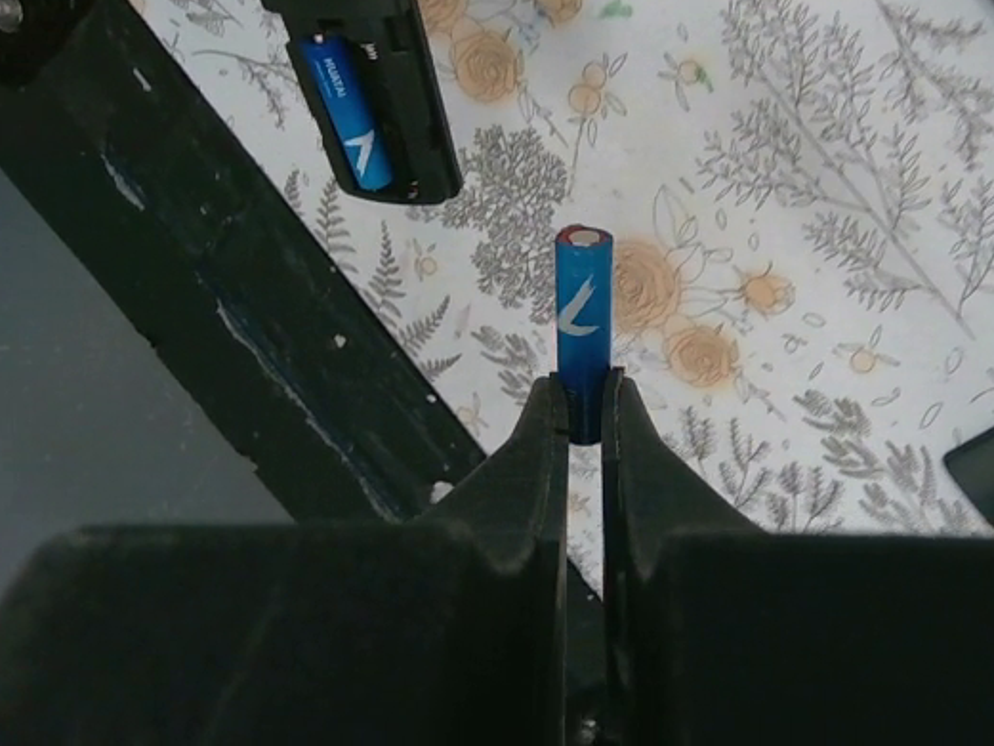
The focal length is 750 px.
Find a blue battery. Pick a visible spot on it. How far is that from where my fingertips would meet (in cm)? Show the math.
Where the fingertips would meet: at (590, 393), depth ~ 14.9 cm
Blue battery: at (327, 58), depth ~ 17.9 cm
Forward = object depth - fingertip depth = 17.9 - 14.9 = 3.0 cm
Right of the fingertips ~ -6.4 cm
Down from the fingertips ~ -7.6 cm
Total distance = sqrt(forward**2 + right**2 + down**2) = sqrt(3.0**2 + (-6.4)**2 + (-7.6)**2) = 10.4 cm
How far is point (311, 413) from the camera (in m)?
0.374
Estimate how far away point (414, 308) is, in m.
0.340
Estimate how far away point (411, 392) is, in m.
0.359
